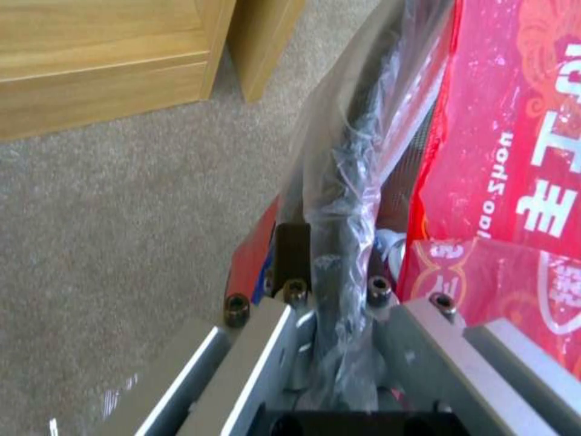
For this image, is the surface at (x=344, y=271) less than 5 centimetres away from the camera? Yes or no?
no
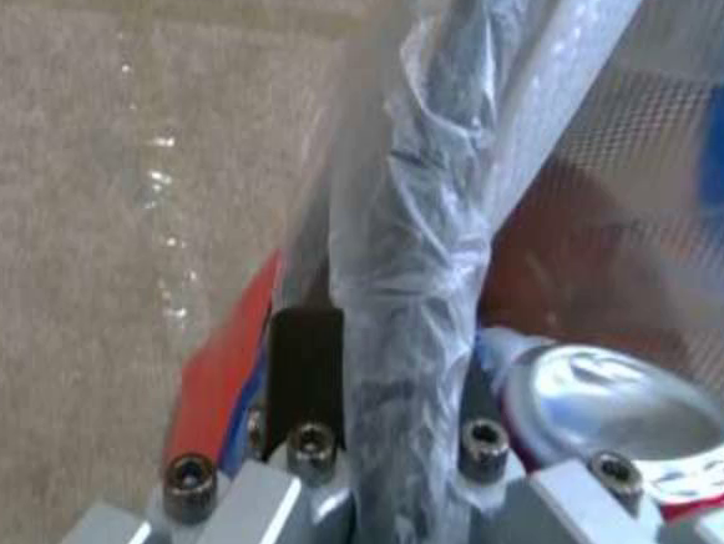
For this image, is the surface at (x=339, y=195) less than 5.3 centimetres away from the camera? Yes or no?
no
